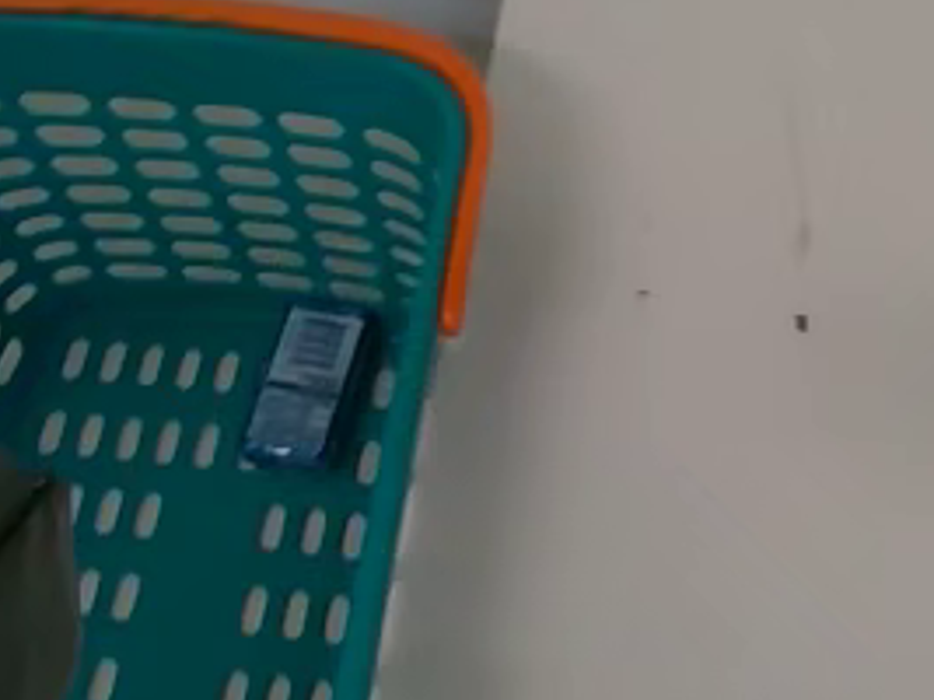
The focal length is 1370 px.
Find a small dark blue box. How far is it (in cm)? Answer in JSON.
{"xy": [309, 393], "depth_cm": 60.1}
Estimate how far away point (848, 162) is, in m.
0.52
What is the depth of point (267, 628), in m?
0.58
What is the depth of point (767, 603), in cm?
44.7
